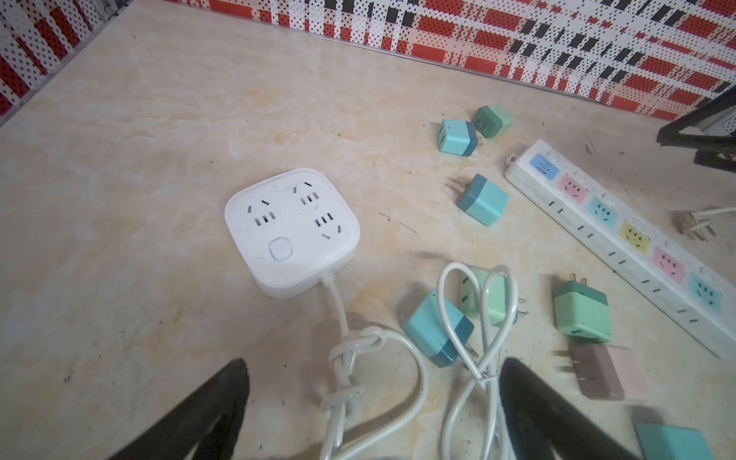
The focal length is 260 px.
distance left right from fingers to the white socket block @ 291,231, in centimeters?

Approximately 6.7 cm to the left.

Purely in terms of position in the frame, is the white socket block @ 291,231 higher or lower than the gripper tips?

The white socket block @ 291,231 is higher in the frame.

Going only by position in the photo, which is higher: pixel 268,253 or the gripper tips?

In the photo, pixel 268,253 appears higher than the gripper tips.

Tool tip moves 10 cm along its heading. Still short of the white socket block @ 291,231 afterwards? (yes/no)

Yes.

